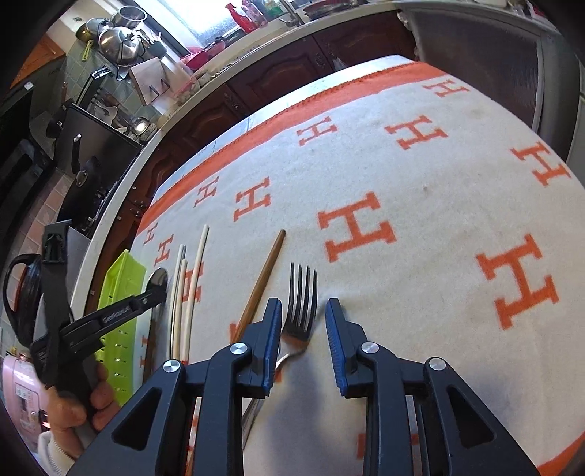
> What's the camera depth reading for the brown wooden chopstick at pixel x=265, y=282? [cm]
16.3 centimeters from the camera.
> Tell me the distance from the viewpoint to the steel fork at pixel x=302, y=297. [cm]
About 14.3 centimeters from the camera.
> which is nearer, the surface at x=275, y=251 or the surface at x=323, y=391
The surface at x=323, y=391 is the nearer one.
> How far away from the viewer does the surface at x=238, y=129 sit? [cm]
That's 38.6 centimeters.
